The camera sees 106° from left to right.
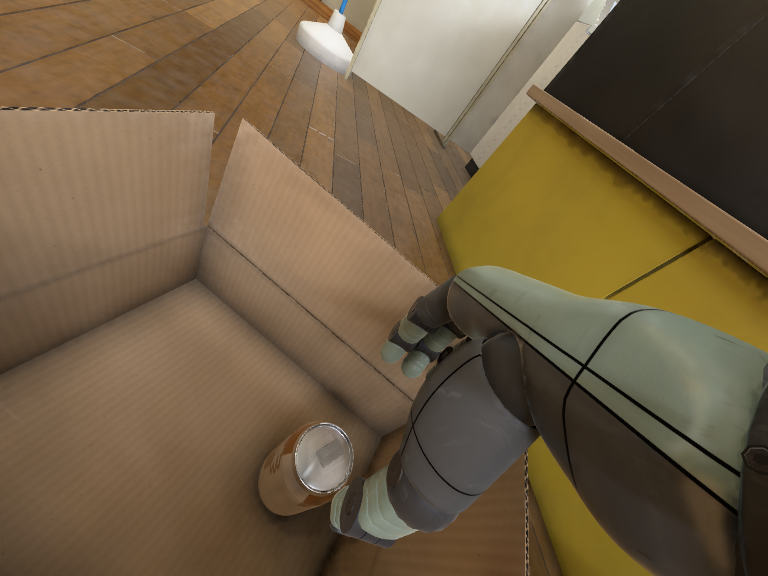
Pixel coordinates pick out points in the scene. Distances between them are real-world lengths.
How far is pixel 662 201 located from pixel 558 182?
0.676 feet

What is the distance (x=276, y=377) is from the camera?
0.376 m

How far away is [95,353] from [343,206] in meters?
0.294

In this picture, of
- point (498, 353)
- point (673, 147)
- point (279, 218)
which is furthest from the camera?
point (673, 147)

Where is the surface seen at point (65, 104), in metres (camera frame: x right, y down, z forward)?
(-0.513, -0.296, 0.465)

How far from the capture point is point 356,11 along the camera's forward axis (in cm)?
232.3

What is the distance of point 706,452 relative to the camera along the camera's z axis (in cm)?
4.5

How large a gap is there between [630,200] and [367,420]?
1.864 feet

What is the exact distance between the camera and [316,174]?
75.7cm

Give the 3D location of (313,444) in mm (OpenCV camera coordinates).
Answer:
(-62, 138, 254)

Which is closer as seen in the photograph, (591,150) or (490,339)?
(490,339)

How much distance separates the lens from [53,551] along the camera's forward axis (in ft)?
0.697

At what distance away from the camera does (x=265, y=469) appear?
0.279 meters

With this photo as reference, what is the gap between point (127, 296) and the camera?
1.023ft

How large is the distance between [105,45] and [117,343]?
717 mm

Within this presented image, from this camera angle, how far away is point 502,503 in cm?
19.0

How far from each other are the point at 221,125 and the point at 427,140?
1282mm

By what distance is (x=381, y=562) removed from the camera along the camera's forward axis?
8.86 inches

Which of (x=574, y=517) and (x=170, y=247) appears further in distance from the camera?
(x=574, y=517)

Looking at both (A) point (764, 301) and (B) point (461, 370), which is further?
(A) point (764, 301)

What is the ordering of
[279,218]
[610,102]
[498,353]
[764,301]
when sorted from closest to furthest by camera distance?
[498,353] → [279,218] → [764,301] → [610,102]

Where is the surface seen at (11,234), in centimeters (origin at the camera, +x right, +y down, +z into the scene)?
(-24.3, -3.5, 18.8)

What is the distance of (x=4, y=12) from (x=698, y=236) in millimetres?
1204
